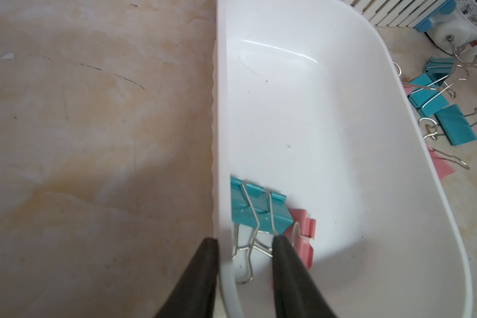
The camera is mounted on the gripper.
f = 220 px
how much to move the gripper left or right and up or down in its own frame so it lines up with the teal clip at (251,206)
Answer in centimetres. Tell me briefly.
It's 0.7 centimetres to the right and 2.5 centimetres down.
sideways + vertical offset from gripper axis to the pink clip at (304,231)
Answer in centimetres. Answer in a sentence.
It's 4.5 centimetres to the right and 4.5 centimetres down in the gripper's frame.
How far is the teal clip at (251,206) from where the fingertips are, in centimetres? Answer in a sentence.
From the fingertips, the distance to the teal clip at (251,206) comes to 5.4 centimetres.
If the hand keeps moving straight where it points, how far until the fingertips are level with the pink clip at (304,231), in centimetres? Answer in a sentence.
In the pointing direction, the distance still to close between the jaws and the pink clip at (304,231) is 4.5 centimetres.
